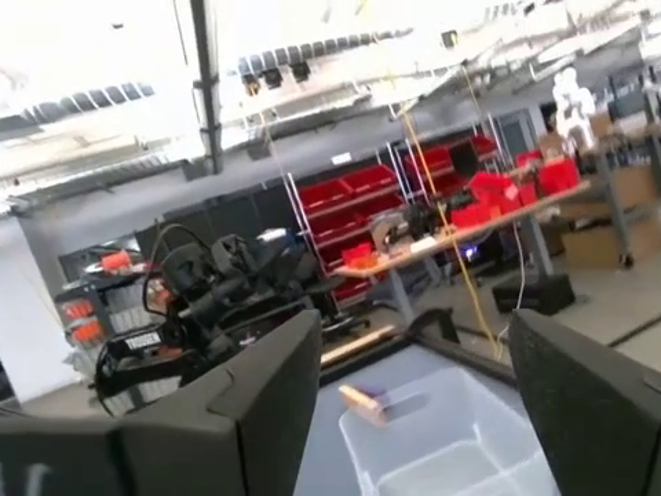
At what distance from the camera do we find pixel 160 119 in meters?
4.507

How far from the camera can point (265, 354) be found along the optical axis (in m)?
0.079

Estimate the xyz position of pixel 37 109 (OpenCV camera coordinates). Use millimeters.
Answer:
(-2448, -1164, 3959)

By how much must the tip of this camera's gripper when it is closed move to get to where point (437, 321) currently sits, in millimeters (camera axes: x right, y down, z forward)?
(187, 124, 738)

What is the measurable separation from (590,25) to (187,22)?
12.757 ft

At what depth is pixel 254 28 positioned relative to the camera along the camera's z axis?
377.7cm

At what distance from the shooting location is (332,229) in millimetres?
4589

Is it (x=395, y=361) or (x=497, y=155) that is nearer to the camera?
(x=395, y=361)

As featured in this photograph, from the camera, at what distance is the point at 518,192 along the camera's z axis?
109.05 inches

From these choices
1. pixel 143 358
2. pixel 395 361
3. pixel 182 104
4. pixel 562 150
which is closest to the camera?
pixel 395 361

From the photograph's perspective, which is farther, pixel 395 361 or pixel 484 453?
pixel 395 361

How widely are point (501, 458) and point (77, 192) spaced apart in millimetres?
5320

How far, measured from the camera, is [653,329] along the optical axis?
216.4cm

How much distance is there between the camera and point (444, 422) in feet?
1.504

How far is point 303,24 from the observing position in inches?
153.10

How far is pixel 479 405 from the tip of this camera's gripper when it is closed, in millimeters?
358

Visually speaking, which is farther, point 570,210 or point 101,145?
point 101,145

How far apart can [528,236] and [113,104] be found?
368.5 centimetres

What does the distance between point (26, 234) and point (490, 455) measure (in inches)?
214.66

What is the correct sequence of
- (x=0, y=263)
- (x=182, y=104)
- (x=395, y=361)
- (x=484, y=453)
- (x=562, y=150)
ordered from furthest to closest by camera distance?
(x=0, y=263) > (x=182, y=104) > (x=562, y=150) > (x=395, y=361) > (x=484, y=453)

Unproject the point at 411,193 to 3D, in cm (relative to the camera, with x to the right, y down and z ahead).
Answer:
(86.8, -57.9, 469.9)

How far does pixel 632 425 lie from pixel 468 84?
5.448 m

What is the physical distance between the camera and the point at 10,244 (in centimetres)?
483.1

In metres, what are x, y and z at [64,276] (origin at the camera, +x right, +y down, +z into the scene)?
(-2.721, 0.292, 4.805)

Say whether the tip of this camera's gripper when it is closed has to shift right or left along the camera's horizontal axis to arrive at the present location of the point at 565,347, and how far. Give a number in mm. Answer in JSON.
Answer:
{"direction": "right", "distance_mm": 23}

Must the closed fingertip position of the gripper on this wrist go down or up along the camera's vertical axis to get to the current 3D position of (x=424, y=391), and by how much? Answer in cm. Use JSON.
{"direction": "down", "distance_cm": 13.3}

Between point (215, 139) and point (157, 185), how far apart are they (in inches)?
32.46
